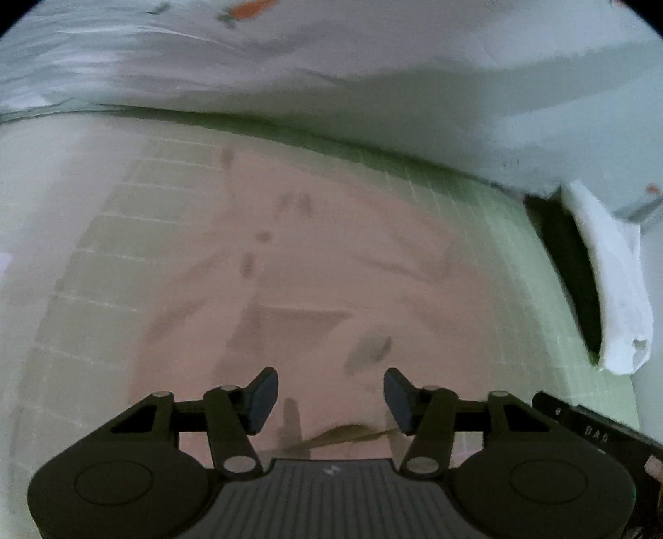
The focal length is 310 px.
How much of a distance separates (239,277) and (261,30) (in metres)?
0.284

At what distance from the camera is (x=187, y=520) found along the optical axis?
37 mm

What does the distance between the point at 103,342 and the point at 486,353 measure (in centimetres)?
33.6

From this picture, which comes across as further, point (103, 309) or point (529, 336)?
point (529, 336)

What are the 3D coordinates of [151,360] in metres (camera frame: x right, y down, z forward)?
(-0.121, 0.049, 0.175)

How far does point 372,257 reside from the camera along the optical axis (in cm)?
29.5

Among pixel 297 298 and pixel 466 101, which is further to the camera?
pixel 466 101

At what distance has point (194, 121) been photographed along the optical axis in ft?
1.108

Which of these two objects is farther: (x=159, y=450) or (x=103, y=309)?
(x=103, y=309)

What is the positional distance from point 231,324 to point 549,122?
0.478 metres

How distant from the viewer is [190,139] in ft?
1.032

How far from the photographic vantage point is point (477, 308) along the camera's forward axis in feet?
1.014

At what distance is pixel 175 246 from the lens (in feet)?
0.744

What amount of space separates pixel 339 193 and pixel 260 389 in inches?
10.74

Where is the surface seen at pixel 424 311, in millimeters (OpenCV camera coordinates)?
(87, 22, 280)

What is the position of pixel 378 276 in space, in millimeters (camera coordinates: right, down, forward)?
(43, -10, 284)

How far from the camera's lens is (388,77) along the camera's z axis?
0.294 metres

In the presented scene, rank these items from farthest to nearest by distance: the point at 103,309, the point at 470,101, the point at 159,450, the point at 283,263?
the point at 470,101
the point at 283,263
the point at 103,309
the point at 159,450

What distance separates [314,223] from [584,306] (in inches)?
17.06

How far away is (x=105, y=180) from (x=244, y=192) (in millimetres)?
157

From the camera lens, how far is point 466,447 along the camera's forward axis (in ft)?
0.671

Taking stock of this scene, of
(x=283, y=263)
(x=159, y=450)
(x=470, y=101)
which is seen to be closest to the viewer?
(x=159, y=450)

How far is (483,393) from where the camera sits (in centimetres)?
24.8
